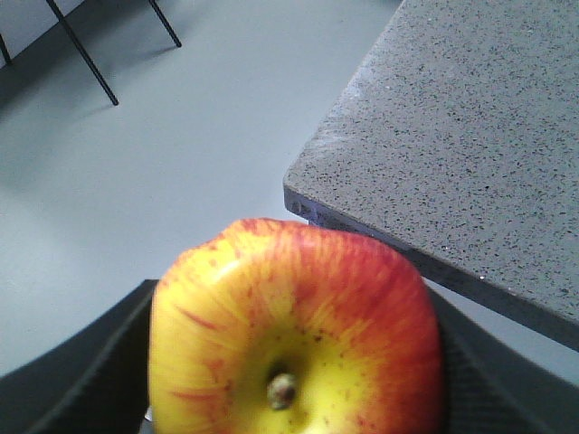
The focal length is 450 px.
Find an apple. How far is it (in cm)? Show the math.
Position in the image: (292, 325)
Edges: (151, 326), (436, 326)
Span in pixels = 436 - 151 = 285 px
Real span ≈ 6.0 cm
Distance from the camera = focal length × real span / span in pixels = 450 × 6.0 / 285 = 9.5 cm
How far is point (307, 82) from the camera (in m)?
1.606
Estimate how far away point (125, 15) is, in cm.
184.6
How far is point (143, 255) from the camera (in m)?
1.268
